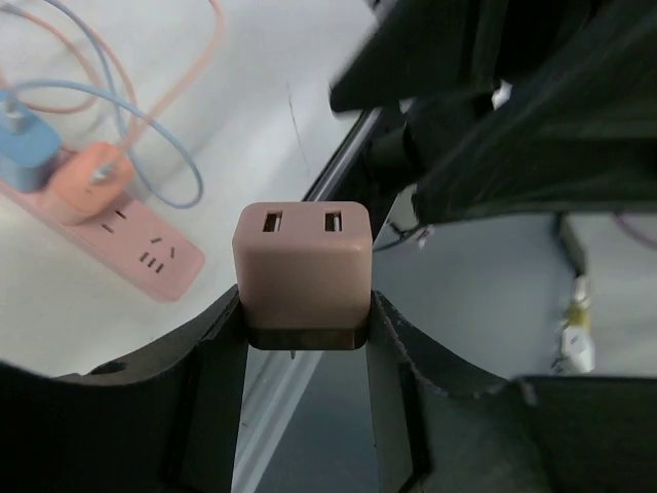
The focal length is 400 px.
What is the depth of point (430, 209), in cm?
10.2
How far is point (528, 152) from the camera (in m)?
0.10
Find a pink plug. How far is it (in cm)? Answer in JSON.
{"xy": [301, 257], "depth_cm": 11.3}
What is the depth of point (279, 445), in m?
0.34
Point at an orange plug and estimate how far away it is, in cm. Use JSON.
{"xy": [90, 177], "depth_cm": 21.5}
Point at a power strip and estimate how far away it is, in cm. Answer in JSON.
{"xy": [133, 247], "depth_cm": 26.7}
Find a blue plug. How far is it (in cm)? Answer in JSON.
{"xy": [26, 144], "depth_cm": 20.3}
